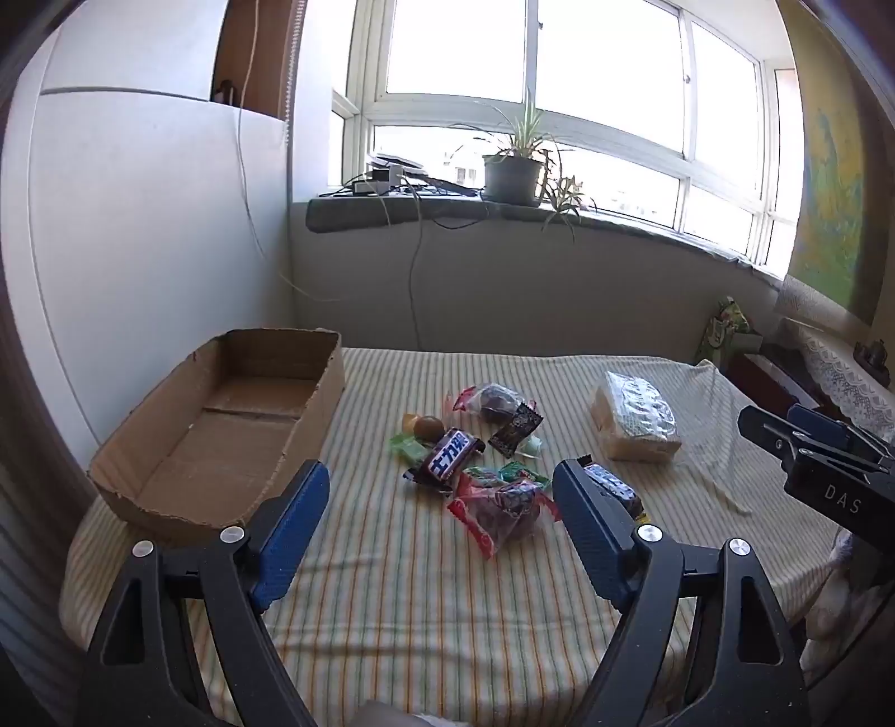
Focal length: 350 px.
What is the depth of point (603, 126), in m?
1.144
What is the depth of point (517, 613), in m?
0.175
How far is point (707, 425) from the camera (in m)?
0.344
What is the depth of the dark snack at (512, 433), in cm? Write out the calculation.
True size ≈ 5.0 cm
Opposite edges: (498, 450), (533, 410)
Size in pixels = √((533 - 498)² + (450 - 410)²) = 53 px
Depth = focal length · true size / size in pixels = 350 · 5.0 / 53 = 33.0 cm
